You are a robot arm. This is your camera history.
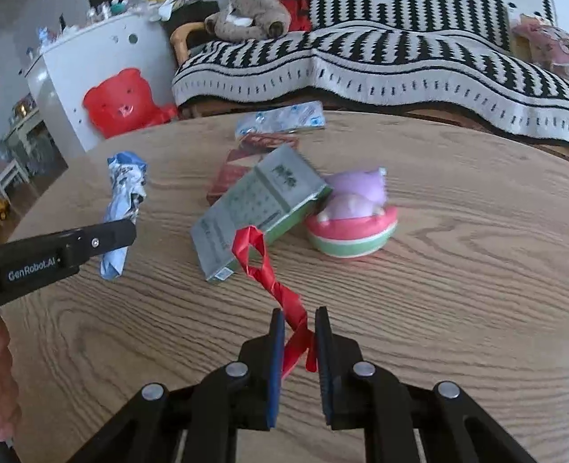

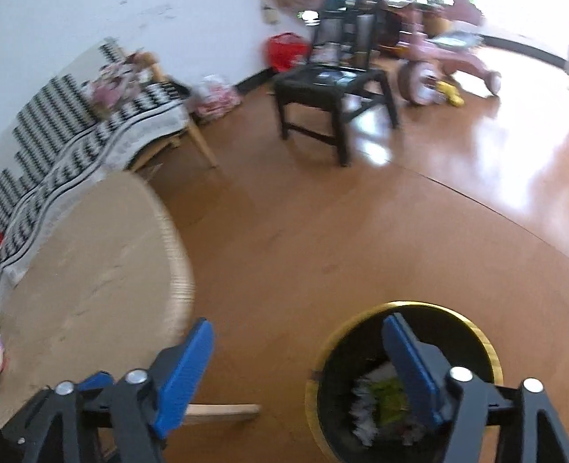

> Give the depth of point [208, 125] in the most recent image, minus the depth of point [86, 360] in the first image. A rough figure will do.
1535 mm
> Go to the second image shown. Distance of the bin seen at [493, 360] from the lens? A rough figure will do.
approximately 238 mm
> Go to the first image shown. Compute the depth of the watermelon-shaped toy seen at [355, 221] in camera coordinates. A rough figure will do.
approximately 158 mm
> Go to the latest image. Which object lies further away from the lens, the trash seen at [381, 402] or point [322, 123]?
point [322, 123]
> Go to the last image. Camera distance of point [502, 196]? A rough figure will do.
approximately 650 mm
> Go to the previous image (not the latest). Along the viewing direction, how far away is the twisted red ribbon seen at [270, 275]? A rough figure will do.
approximately 136 mm
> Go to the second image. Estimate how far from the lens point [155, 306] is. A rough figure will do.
approximately 221 mm
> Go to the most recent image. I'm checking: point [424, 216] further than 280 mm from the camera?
yes
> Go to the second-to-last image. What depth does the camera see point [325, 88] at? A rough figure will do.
approximately 732 mm
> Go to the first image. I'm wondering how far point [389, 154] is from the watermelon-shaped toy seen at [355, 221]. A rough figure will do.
approximately 144 mm
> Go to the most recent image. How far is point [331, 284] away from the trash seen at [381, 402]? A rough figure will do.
approximately 324 mm
